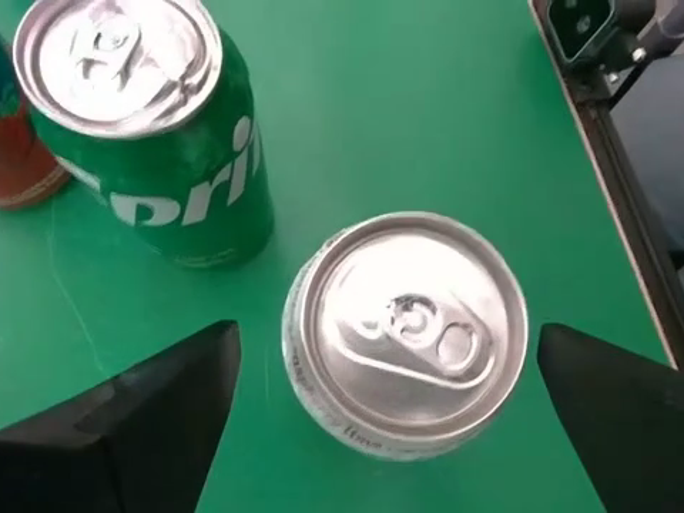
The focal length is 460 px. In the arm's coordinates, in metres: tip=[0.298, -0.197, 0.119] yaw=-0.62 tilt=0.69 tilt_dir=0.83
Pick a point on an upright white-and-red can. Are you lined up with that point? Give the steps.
Upright white-and-red can: at (405, 335)
Going straight down, the gripper lands at: (391, 341)
Error right in the picture ≈ 0.002 m
Error up in the picture ≈ 0.000 m
Picture right, in the arm's axes = (cos(yaw), sin(yaw)) = (cos(-0.62), sin(-0.62)) = (0.814, -0.581)
Picture up, in the arm's axes = (-sin(yaw), cos(yaw)) = (0.581, 0.814)
Move = error right × picture right + error up × picture up = 0.002 × (0.814, -0.581) + 0.000 × (0.581, 0.814) = (0.002, -0.001) m
Target = tip + move = (0.298, -0.197) + (0.002, -0.001) = (0.300, -0.198) m
Length of the move = √(0.002² + (-0.001)²) = 0.002 m
Lined up (within 0.02 m)? 0.002 < 0.02, so yes
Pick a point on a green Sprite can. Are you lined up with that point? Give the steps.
Green Sprite can: at (146, 128)
Going straight down, the gripper lands at: (391, 341)
Error right in the picture ≈ -0.063 m
Error up in the picture ≈ 0.052 m
Picture right, in the arm's axes = (cos(yaw), sin(yaw)) = (cos(-0.62), sin(-0.62)) = (0.814, -0.581)
Picture up, in the arm's axes = (-sin(yaw), cos(yaw)) = (0.581, 0.814)
Move = error right × picture right + error up × picture up = -0.063 × (0.814, -0.581) + 0.052 × (0.581, 0.814) = (-0.021, 0.079) m
Target = tip + move = (0.298, -0.197) + (-0.021, 0.079) = (0.277, -0.118) m
Length of the move = √((-0.021)² + 0.079²) = 0.082 m
Lined up (within 0.02 m)? 0.082 ≥ 0.02, so no
